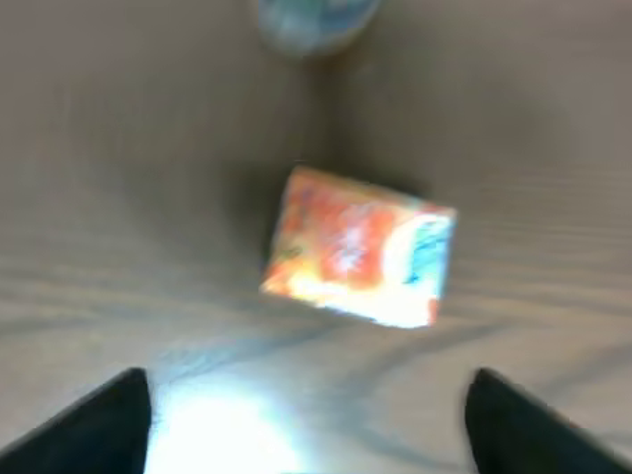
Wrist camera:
Q1. Tell me the distance from the camera to the packet @ 360,248. Give it in centimetres.
A1. 17.9 centimeters

Q2. Tell me the distance from the camera to the point at 288,116. Give it in centimetres.
A2. 21.6 centimeters

Q3. Tell me the distance from the camera to the point at 541,59. Give it in centimetres.
A3. 23.7 centimeters

Q4. Tell me the distance from the camera to the point at 572,134. Give it in centimetres.
A4. 23.6 centimeters

Q5. Tell me the distance from the camera to the point at 210,453. Give it in centimetres.
A5. 20.1 centimeters

